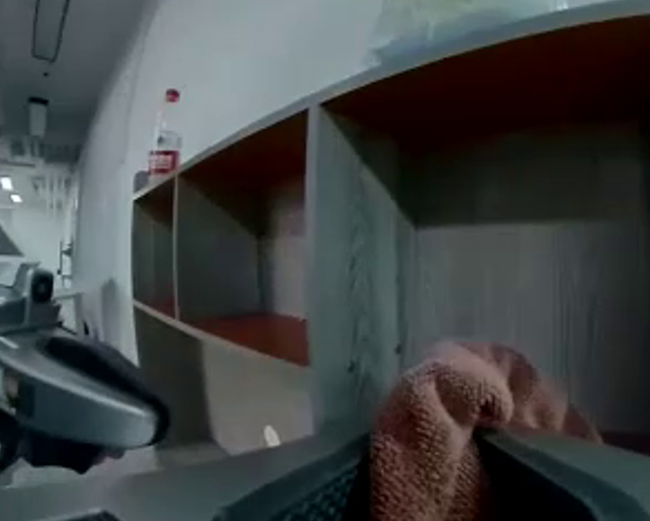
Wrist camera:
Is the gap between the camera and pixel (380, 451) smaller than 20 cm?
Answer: yes
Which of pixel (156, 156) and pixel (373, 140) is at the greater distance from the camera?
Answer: pixel (156, 156)
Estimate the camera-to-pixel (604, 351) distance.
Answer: 20.1 cm
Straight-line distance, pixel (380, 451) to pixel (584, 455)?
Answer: 5.7 cm
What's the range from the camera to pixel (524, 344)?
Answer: 25.4 cm
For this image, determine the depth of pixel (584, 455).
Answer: 6.2 cm
